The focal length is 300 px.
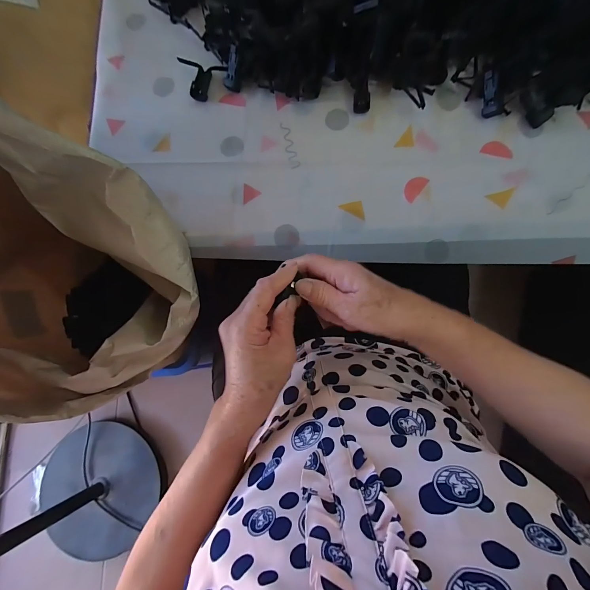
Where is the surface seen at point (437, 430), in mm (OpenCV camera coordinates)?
(123, 116, 260)

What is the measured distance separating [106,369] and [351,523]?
32.8cm

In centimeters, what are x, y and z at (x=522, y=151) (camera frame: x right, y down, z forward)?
(28.0, -17.6, 37.2)

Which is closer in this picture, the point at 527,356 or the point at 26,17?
the point at 527,356

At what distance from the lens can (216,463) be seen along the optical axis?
0.262 m

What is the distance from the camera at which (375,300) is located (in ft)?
0.867

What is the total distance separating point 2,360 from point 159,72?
0.432 meters

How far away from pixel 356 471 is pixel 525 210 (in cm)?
35.1

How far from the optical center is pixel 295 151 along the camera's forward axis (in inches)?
15.47

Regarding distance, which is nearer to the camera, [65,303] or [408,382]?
[408,382]

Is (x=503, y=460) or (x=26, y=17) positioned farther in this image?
(x=26, y=17)

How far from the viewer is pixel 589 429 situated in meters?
0.239

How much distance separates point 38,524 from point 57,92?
936 millimetres

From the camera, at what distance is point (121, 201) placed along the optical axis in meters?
0.323

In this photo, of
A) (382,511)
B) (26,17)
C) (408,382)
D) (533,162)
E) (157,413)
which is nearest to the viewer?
(382,511)

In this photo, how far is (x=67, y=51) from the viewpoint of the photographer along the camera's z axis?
0.608m

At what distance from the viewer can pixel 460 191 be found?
36.4 cm

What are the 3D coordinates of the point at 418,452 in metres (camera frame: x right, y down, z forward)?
(0.095, 0.121, 0.233)

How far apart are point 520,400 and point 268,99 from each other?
44.4 cm

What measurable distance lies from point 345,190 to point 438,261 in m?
0.145

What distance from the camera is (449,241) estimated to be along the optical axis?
0.360 m

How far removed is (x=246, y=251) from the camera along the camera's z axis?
38.1 cm

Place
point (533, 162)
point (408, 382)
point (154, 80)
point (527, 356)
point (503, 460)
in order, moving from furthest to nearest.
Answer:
point (154, 80) > point (533, 162) > point (408, 382) > point (527, 356) > point (503, 460)
